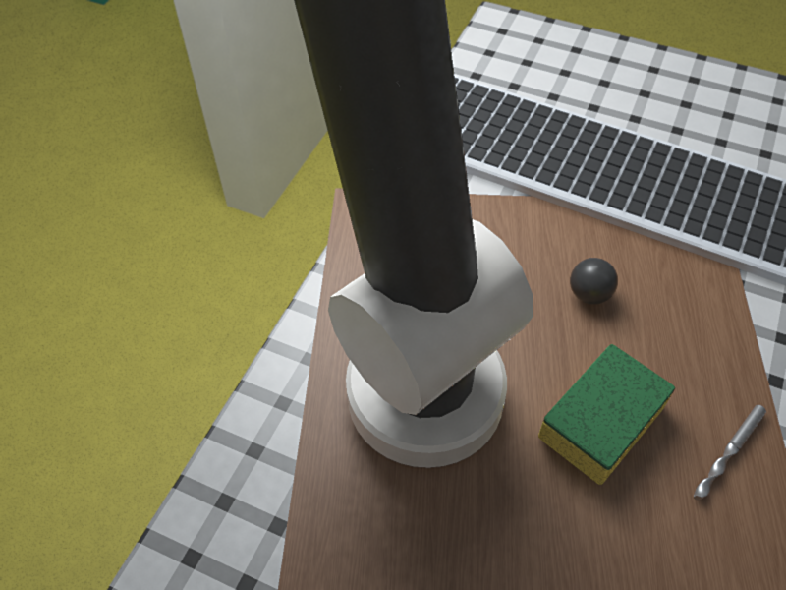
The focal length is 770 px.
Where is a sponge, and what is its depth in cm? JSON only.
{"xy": [605, 413], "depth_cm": 60.6}
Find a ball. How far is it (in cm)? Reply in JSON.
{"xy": [593, 280], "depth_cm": 67.9}
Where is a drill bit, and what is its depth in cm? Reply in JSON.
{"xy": [731, 450], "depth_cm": 61.6}
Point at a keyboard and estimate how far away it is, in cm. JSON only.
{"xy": [626, 178], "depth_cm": 78.4}
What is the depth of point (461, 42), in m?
0.946
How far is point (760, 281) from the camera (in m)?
0.726
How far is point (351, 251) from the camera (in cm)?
75.0
